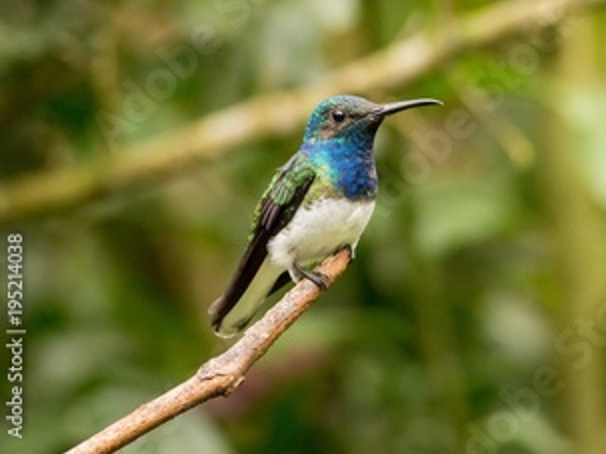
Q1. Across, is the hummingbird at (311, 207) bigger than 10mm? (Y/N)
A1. Y.

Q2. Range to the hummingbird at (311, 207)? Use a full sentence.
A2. The range from the camera to the hummingbird at (311, 207) is 62.4cm.

